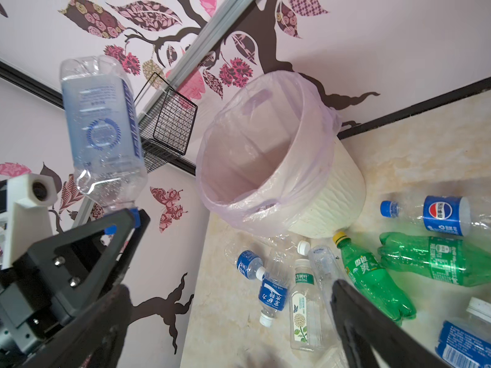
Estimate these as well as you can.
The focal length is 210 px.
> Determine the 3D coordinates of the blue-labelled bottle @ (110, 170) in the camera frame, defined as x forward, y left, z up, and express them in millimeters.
[184, 106, 4]
